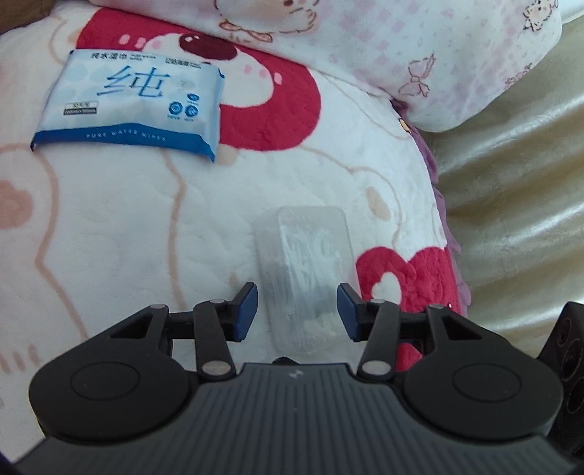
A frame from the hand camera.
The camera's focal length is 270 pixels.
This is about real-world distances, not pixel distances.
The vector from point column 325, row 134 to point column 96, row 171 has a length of one hundred eighty-six millimetres.
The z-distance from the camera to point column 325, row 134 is two hundred thirty-five millimetres.
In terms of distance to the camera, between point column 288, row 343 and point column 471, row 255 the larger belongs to point column 471, row 255.
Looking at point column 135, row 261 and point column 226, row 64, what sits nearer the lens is point column 135, row 261.
